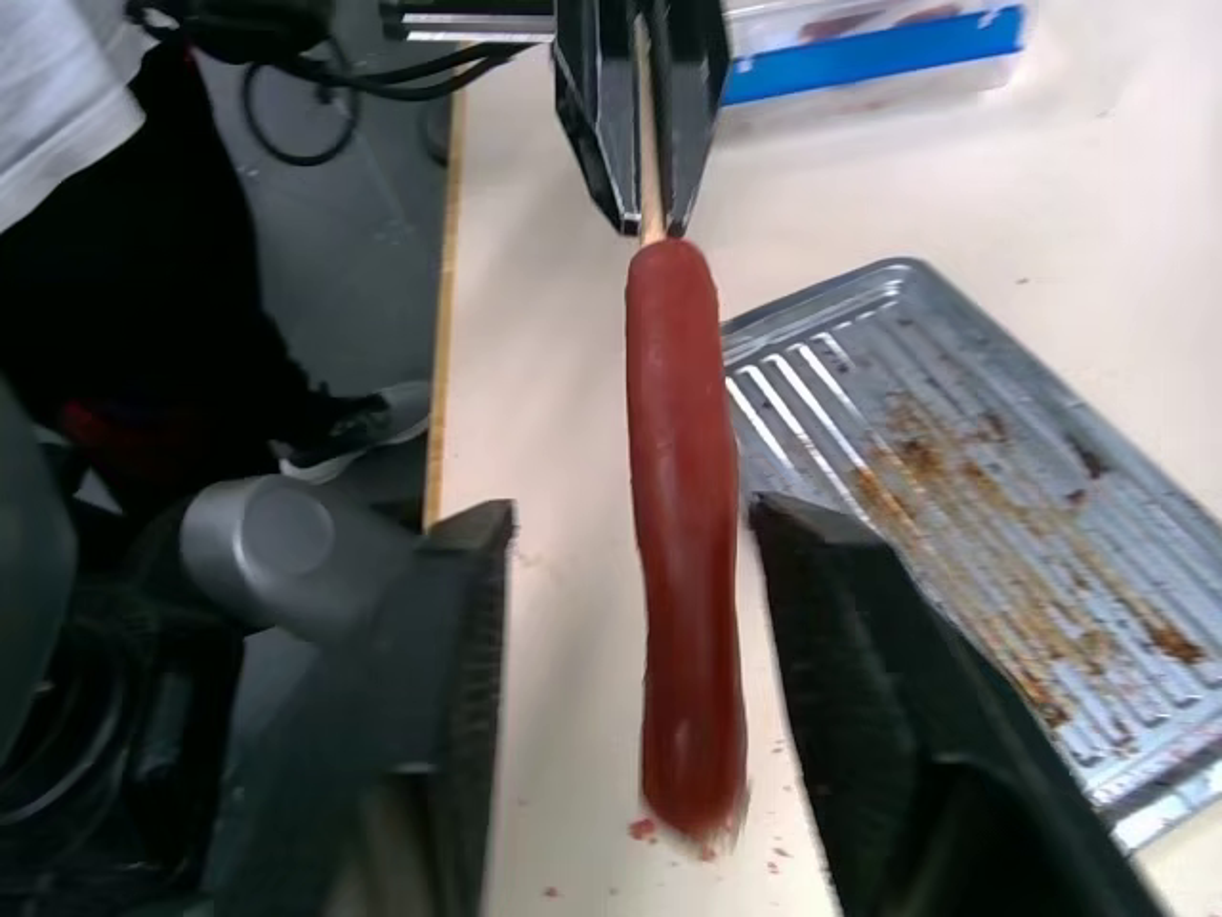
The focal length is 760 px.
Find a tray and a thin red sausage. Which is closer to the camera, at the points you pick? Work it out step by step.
Tray: at (888, 405), depth ≈ 30.4 cm
Thin red sausage: at (680, 438), depth ≈ 10.5 cm
Compare the depths: 10.5 < 30.4
Closer to the camera: thin red sausage
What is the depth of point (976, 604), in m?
0.262
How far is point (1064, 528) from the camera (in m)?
0.272
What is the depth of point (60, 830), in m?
0.310
